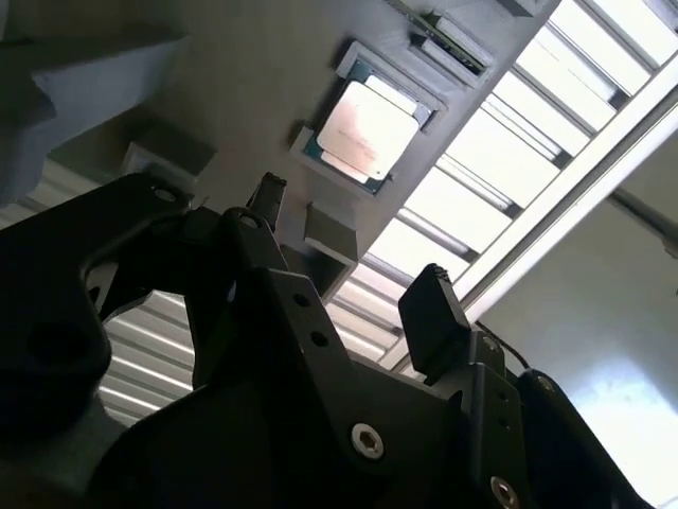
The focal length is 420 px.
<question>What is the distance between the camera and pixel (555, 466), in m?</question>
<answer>about 0.094 m</answer>
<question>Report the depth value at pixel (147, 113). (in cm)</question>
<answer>about 22.1 cm</answer>
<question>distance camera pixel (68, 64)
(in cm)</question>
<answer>about 11.3 cm</answer>
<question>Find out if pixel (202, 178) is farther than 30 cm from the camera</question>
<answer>no</answer>
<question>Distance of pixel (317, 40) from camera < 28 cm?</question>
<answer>yes</answer>
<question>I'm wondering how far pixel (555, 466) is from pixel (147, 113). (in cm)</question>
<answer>about 23.2 cm</answer>
